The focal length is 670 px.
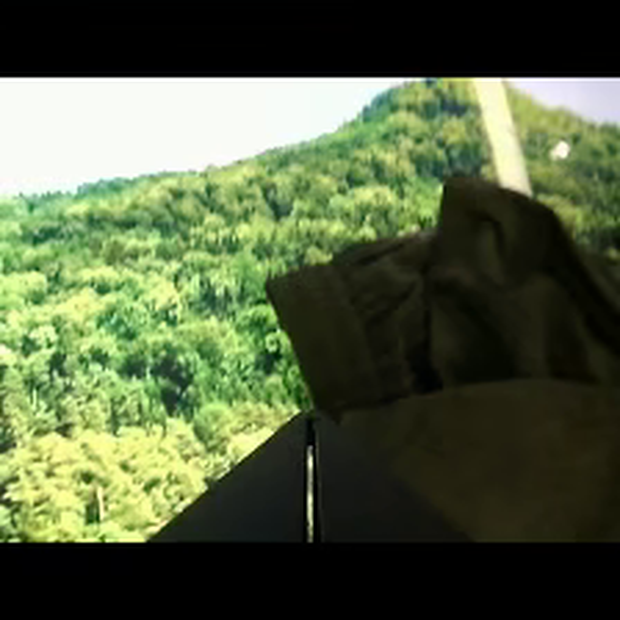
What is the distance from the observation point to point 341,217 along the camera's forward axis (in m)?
0.541

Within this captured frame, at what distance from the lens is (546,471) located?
0.378 metres

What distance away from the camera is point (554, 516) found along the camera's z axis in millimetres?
363

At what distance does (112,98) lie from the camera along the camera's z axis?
50.2 cm

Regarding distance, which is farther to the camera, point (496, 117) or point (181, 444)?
point (496, 117)

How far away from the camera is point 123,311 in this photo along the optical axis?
0.461 meters

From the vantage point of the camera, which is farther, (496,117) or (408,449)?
(496,117)

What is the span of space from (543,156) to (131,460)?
478 mm

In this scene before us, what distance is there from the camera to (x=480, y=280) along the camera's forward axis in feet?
1.583

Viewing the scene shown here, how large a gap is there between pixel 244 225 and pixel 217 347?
0.338 ft

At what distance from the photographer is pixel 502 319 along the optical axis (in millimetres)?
461

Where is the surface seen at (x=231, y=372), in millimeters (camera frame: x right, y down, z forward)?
(-41, 36, 465)

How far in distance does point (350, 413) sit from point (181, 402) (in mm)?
114

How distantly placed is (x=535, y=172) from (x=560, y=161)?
36mm

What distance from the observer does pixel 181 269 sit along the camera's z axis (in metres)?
0.484

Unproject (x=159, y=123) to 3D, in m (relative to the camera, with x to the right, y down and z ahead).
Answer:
(-0.100, -0.152, 0.508)

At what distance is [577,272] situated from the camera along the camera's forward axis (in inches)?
19.22

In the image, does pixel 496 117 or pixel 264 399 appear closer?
pixel 264 399

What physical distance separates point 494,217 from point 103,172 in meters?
0.293

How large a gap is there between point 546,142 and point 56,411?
516 mm

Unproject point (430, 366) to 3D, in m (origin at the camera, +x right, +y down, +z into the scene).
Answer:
(0.094, 0.031, 0.447)
